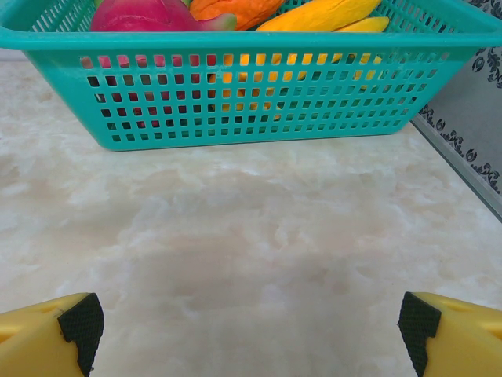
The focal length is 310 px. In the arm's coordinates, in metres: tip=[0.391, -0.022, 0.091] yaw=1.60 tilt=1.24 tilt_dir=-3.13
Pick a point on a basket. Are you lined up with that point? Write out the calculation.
Basket: pixel (185, 89)
Going straight down, the gripper lands: below the picture
Offset right in the picture ≈ -0.043 m
Offset up in the picture ≈ 0.158 m
Picture right, in the arm's axes = (cos(yaw), sin(yaw)) = (cos(1.60), sin(1.60)) = (-0.029, 1.000)
Picture up, in the arm's axes = (-sin(yaw), cos(yaw)) = (-1.000, -0.029)
Move = offset right × picture right + offset up × picture up = -0.043 × (-0.029, 1.000) + 0.158 × (-1.000, -0.029) = (-0.157, -0.048) m
Goal = tip + move = (0.391, -0.022) + (-0.157, -0.048) = (0.234, -0.070) m
Length of the move = √((-0.157)² + (-0.048)²) = 0.164 m
Lined up (within 0.02 m)? 0.164 ≥ 0.02, so no
